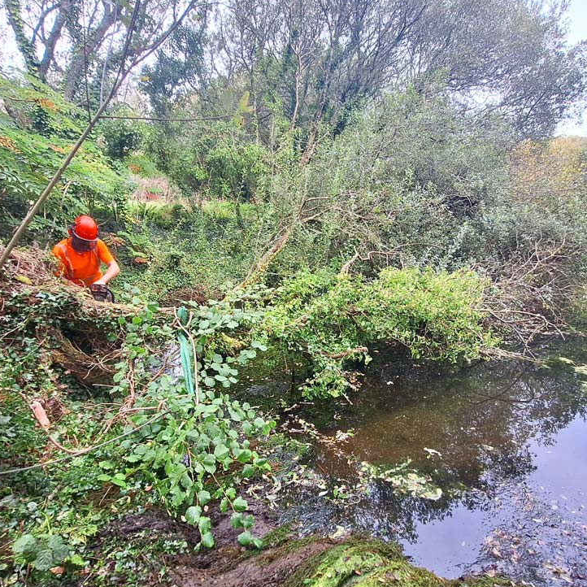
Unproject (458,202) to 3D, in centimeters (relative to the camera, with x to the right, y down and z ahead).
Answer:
(358, -199, 739)

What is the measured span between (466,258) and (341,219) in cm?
267

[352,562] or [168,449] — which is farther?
[352,562]

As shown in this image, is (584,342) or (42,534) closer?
(42,534)

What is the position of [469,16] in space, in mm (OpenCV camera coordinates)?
(5916, -9320, 11430)

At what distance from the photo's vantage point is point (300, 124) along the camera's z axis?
11.5 m

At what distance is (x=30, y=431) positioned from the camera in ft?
7.36

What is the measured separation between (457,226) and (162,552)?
6812mm

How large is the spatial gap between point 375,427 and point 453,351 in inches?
62.7

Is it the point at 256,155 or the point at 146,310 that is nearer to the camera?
the point at 146,310

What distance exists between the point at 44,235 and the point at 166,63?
10.3 metres

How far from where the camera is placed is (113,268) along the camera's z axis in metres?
3.85

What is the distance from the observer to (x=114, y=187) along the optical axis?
6.57 metres

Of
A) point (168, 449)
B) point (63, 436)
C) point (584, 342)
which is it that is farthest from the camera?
point (584, 342)

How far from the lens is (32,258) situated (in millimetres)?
3573

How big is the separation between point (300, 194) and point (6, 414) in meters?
5.46

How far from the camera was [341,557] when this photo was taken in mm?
2041

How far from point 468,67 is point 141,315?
1484cm

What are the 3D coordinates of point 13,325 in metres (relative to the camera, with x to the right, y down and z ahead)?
(-2.50, 0.29, 2.99)

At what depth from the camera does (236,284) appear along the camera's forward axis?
5.83 metres

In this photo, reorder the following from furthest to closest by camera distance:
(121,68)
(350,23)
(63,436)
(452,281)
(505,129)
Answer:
(350,23)
(505,129)
(452,281)
(63,436)
(121,68)

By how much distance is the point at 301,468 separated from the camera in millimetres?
3142

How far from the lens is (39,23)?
22.7 feet
